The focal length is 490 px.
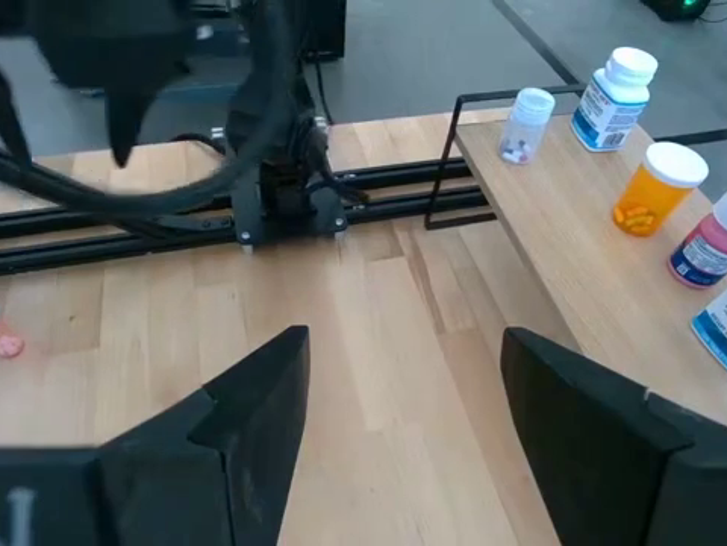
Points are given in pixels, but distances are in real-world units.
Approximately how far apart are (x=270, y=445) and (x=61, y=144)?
2.076 metres

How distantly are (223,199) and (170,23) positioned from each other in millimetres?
406

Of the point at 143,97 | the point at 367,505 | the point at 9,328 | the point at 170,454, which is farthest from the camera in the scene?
the point at 9,328

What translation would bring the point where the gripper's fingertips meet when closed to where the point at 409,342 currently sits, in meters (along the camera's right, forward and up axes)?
(0.038, 0.393, -0.053)

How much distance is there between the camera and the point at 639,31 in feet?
8.378

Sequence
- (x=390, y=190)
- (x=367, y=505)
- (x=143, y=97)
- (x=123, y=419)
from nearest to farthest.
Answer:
(x=143, y=97) → (x=367, y=505) → (x=123, y=419) → (x=390, y=190)

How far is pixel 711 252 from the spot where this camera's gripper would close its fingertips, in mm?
343

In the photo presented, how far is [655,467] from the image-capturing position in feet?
0.193

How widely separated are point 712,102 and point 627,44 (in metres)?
0.530

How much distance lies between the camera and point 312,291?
53.3 centimetres

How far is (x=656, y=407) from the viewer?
69mm

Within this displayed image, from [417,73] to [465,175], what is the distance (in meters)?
1.708

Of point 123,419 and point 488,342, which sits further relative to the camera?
point 488,342

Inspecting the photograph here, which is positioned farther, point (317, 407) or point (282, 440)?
point (317, 407)

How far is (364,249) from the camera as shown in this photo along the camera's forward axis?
0.575 m

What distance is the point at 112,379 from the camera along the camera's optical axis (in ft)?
1.499

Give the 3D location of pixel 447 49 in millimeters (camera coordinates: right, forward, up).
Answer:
(403, 2326, 1073)

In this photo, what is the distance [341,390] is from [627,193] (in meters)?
0.306

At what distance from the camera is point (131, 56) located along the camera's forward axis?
0.199 metres

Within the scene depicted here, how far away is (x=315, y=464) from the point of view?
42.2cm

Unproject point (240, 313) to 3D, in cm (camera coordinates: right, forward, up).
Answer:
(-13.0, 51.1, -4.2)

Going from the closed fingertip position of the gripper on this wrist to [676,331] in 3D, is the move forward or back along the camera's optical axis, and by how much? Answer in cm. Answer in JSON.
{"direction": "forward", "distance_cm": 24.3}

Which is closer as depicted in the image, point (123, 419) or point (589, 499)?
point (589, 499)

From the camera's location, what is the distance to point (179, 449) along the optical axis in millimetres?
57

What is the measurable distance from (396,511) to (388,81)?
202.0 cm

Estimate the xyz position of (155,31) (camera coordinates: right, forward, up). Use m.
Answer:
(-0.084, 0.192, 0.097)

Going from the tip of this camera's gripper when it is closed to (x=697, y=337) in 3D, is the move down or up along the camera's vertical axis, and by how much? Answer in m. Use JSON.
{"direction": "down", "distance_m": 0.029}
